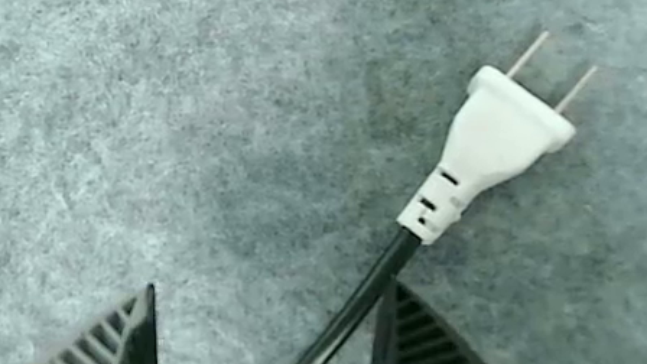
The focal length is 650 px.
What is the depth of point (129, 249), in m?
0.17
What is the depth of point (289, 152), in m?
0.16
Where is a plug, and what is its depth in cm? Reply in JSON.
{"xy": [504, 127], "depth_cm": 14.0}
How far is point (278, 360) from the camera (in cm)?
15.7
